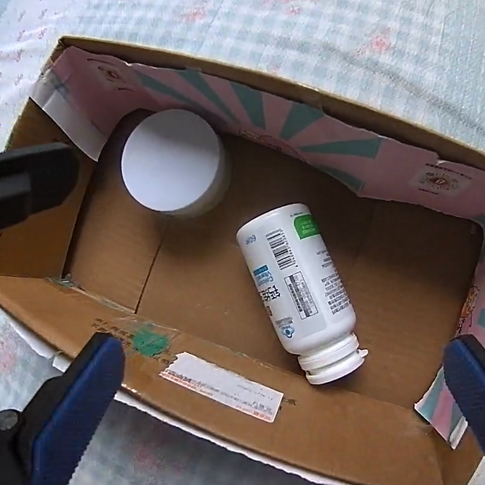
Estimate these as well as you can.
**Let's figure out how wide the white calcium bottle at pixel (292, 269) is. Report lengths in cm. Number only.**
4.5

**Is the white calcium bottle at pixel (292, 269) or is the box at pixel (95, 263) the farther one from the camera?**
box

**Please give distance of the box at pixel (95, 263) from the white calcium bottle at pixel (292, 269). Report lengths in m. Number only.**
0.163

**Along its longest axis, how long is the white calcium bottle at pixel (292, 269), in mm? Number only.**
104

